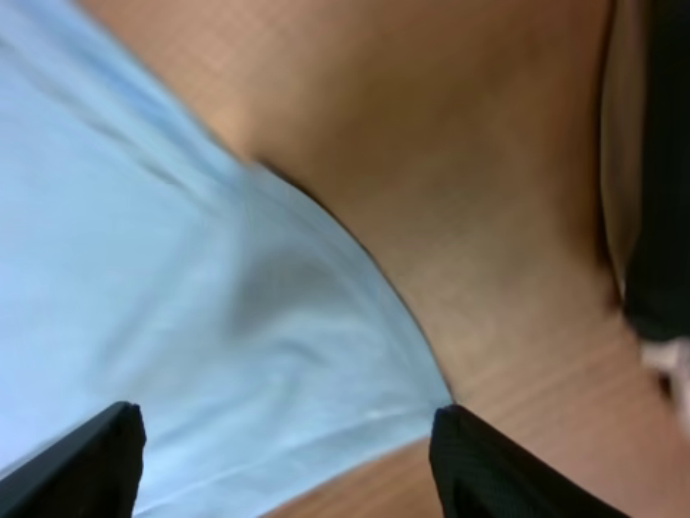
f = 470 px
To back the gripper away from the blue cloth at (81, 268) along the image's horizontal axis, should it move left or right?
1) left 2) right
2) right
Considering the location of the black garment at (687, 275), what displacement along the camera's left/right, up/down and forward/back would the blue cloth at (81, 268) need to reach it?
1) 21.2 centimetres right, then 0.0 centimetres down, then 7.1 centimetres back 2) 21.2 centimetres left, then 0.0 centimetres down, then 7.1 centimetres back
1) 21.2 centimetres right, then 0.0 centimetres down, then 7.1 centimetres back
